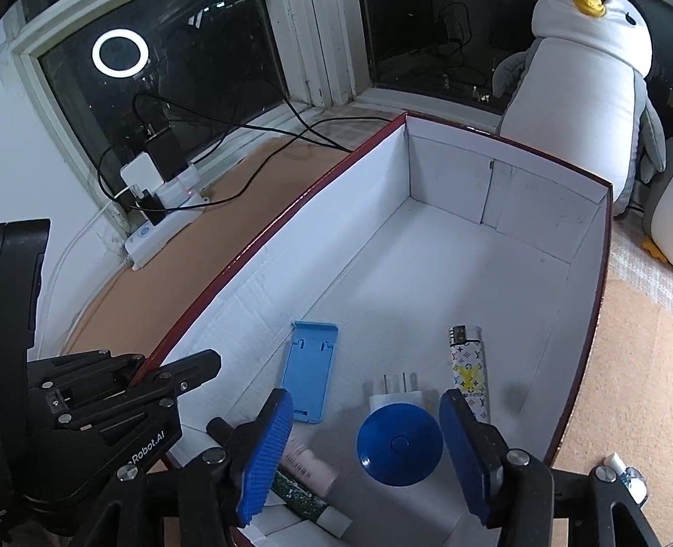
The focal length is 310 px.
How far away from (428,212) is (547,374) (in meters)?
0.204

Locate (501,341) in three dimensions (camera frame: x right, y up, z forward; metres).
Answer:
(0.127, -0.050, 0.214)

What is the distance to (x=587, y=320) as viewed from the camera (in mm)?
119

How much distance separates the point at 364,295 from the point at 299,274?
0.061 metres

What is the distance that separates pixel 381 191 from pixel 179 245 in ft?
0.848

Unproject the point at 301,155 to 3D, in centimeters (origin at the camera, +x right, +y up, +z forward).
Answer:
(-5.3, 17.3, 43.5)

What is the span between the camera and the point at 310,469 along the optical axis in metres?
0.178

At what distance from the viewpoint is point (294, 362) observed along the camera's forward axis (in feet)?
0.761

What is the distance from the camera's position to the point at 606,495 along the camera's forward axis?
4.0 centimetres

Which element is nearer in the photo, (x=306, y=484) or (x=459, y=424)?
(x=459, y=424)

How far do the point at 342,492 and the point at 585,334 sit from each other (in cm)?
17.6

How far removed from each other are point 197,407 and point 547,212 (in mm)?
321

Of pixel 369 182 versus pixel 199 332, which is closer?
pixel 199 332

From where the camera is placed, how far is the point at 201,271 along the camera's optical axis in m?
0.325

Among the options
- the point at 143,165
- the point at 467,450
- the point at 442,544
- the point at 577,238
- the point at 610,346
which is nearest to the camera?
the point at 467,450

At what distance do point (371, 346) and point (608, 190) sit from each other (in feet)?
0.747

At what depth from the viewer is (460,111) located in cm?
42.7

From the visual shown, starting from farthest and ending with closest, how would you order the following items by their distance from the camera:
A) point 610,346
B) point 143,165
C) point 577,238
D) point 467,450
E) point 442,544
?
point 143,165 → point 577,238 → point 610,346 → point 442,544 → point 467,450

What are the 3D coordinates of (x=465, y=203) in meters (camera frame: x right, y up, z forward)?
(0.125, 0.072, 0.287)

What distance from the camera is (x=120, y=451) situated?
0.081 metres

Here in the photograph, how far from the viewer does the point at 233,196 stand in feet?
1.322

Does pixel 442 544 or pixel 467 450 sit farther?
pixel 442 544

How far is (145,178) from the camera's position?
34.4 centimetres
